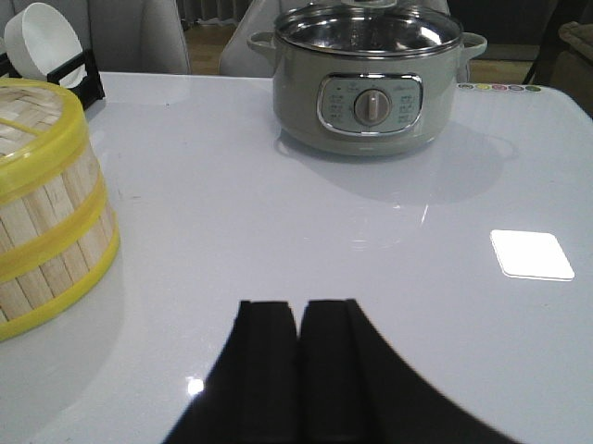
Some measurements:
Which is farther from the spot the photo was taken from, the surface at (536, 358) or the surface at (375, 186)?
The surface at (375, 186)
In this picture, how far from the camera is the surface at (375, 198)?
0.521 meters
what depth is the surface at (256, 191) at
0.533 meters
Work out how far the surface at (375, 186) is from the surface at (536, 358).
0.254 meters
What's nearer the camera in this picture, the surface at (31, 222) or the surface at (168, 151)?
The surface at (31, 222)
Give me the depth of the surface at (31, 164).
0.324 meters
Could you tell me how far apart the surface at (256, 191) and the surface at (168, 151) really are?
0.158 meters
